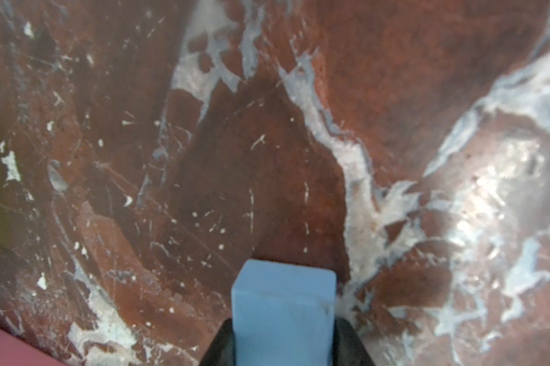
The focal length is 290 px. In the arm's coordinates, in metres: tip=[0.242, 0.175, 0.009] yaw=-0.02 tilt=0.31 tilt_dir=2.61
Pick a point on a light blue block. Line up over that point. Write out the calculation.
Light blue block: at (282, 335)
Going straight down, the gripper lands at: (285, 330)
Offset right in the picture ~ 0.002 m
Offset up in the picture ~ 0.009 m
Picture right, in the arm's axes = (cos(yaw), sin(yaw)) = (cos(-0.02), sin(-0.02)) = (1.000, -0.020)
Picture up, in the arm's axes = (-sin(yaw), cos(yaw)) = (0.020, 1.000)
Move = offset right * picture right + offset up * picture up = 0.002 * (1.000, -0.020) + 0.009 * (0.020, 1.000) = (0.002, 0.009) m
Goal = tip + move = (0.242, 0.175) + (0.002, 0.009) = (0.244, 0.184) m
Length of the move = sqrt(0.002**2 + 0.009**2) = 0.009 m
Lined up before moving (within 0.02 m)? 0.009 < 0.02, so yes
